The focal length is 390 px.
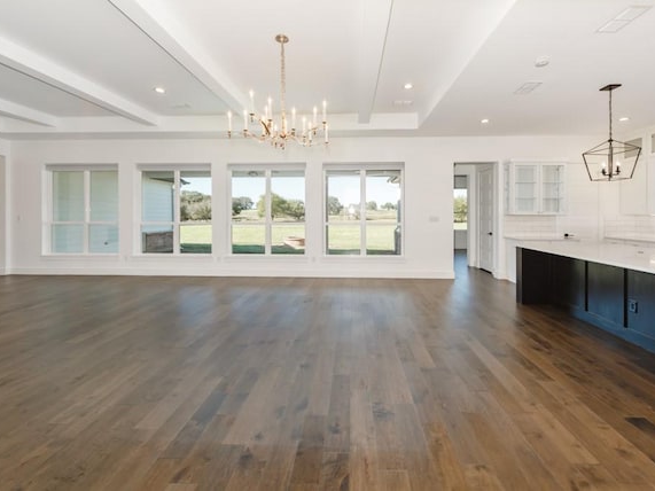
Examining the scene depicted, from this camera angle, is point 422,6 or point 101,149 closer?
point 422,6

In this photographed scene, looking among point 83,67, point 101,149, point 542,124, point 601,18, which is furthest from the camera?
point 101,149

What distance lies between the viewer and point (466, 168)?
983cm

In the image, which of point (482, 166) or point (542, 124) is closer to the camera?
point (542, 124)

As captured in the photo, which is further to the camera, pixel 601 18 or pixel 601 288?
pixel 601 288

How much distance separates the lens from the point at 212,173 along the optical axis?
7902mm

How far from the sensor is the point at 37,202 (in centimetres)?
800

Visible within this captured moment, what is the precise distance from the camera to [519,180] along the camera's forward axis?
24.4 feet

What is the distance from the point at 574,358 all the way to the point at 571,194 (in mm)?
5300

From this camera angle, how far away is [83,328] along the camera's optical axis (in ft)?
13.5

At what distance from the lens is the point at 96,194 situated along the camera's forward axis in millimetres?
8253

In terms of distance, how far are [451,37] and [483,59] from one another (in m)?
0.39

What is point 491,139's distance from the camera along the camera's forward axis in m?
7.55

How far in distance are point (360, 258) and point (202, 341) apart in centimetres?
459

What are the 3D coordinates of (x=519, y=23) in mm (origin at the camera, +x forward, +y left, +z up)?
(3270, -1607, 1863)

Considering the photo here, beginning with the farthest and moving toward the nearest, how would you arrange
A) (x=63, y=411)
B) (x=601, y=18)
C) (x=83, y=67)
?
(x=83, y=67)
(x=601, y=18)
(x=63, y=411)

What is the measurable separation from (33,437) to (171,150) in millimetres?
6759

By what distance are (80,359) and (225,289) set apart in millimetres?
3223

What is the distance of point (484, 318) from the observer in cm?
459

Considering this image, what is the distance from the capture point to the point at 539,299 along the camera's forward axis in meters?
5.23

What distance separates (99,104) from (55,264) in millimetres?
4041

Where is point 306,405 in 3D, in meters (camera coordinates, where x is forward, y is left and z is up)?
(2.42, 0.13, -1.00)

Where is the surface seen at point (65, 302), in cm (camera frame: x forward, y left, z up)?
(539, 368, -80)
